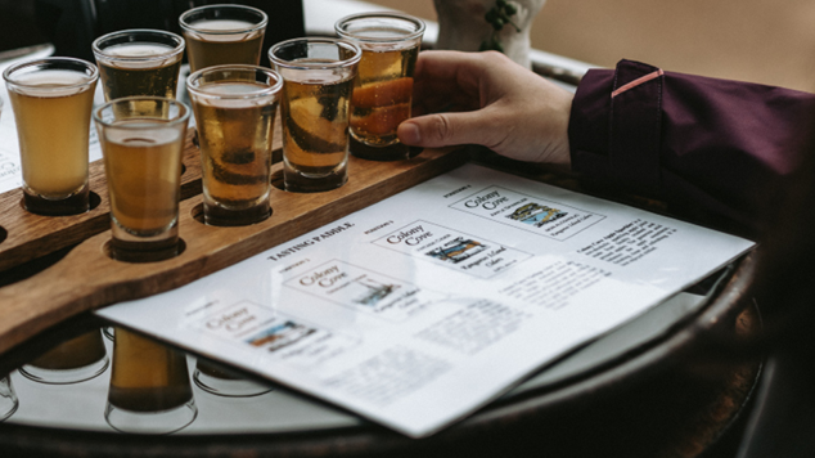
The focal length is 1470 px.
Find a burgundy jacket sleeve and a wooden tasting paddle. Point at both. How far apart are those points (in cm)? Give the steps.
Burgundy jacket sleeve: at (688, 140), depth ~ 76.4 cm
Wooden tasting paddle: at (143, 279), depth ~ 65.7 cm
Gap across the image ~ 27.8 cm
Depth gap = 76.4 - 65.7 = 10.7 cm
Straight-line distance = sqrt(gap across the image**2 + depth gap**2) = sqrt(27.8**2 + 10.7**2) = 29.8 cm
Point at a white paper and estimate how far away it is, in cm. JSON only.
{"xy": [435, 296], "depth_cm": 66.1}
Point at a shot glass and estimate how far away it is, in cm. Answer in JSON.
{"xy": [143, 174], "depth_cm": 66.4}
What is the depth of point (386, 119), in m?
0.813
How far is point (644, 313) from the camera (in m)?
0.654
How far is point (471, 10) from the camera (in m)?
0.901
